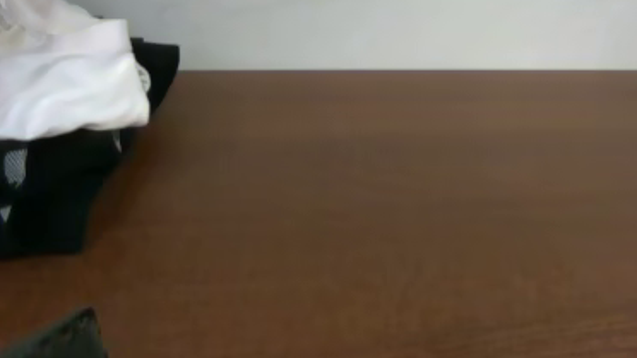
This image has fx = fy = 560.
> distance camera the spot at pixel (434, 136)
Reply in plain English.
The camera is separated from the spot at pixel (434, 136) by 51.3 cm.
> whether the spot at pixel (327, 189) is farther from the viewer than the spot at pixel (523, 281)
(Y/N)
Y
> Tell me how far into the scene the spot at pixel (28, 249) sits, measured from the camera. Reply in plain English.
The depth of the spot at pixel (28, 249) is 37.1 cm.
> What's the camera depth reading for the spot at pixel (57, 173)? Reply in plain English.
From the viewpoint of this photo, the spot at pixel (57, 173) is 37.2 cm away.
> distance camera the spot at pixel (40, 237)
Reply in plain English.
Looking through the camera, the spot at pixel (40, 237) is about 37.2 cm away.
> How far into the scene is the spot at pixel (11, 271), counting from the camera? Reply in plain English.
As far as I can tell, the spot at pixel (11, 271) is 36.3 cm from the camera.
